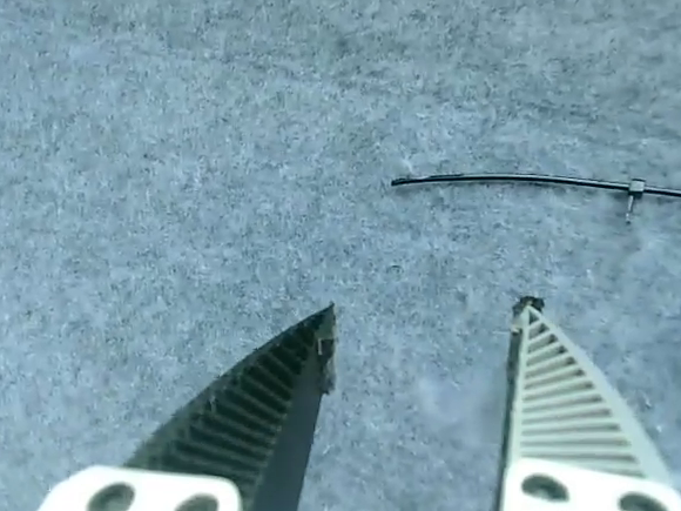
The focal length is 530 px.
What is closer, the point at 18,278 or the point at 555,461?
the point at 555,461

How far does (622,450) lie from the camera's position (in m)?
0.082

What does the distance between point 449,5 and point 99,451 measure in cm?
22.0

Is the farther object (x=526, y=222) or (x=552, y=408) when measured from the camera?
(x=526, y=222)

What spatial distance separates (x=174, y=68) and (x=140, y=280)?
9.2cm

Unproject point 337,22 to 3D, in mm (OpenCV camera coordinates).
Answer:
(-1, -90, 203)

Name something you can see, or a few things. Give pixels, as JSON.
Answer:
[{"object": "black cable tie", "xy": [539, 179]}]

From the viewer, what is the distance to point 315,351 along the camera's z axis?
120 millimetres

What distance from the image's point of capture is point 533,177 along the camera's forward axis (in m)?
0.167

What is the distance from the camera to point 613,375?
0.155m

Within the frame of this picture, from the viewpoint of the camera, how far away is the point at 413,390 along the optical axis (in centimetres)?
17.6

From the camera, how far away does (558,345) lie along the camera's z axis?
0.111m

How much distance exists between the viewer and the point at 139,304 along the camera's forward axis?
0.730 feet

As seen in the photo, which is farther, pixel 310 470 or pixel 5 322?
pixel 5 322

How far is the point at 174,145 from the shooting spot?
22.6 centimetres

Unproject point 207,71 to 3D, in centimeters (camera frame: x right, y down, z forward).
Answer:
(-5.6, -7.8, 22.4)

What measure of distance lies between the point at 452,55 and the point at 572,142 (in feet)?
0.169

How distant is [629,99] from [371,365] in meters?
0.118
